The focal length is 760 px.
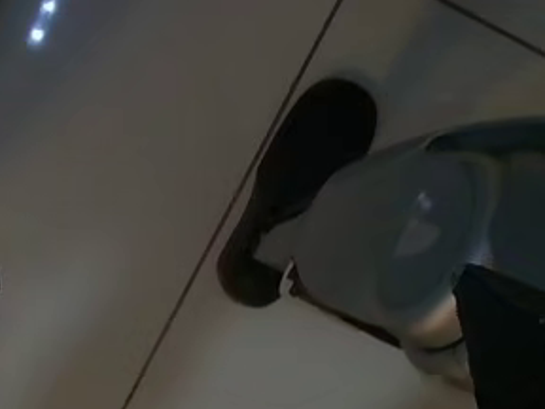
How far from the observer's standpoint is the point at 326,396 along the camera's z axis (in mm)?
639

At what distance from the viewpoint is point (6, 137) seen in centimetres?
55.1

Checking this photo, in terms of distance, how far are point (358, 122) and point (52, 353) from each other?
0.313 m

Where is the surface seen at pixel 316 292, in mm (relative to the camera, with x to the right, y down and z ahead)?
(23, 46, 399)

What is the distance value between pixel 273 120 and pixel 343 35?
0.081m

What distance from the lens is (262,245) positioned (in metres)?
0.603

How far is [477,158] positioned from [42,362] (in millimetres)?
451

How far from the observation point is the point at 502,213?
25.5 centimetres

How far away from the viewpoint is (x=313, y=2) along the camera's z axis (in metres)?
0.560

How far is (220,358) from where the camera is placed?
2.051ft

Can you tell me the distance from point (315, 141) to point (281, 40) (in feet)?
0.261

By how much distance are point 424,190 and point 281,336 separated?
13.80 inches

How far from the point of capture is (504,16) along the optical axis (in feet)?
1.881

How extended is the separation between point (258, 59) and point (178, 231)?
0.147 metres

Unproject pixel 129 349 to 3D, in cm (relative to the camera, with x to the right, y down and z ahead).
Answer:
(-12.0, 12.2, 61.9)

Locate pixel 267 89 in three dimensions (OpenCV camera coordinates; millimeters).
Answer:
(-4, -87, 574)

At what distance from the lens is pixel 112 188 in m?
0.574

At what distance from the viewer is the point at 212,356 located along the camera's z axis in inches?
24.57
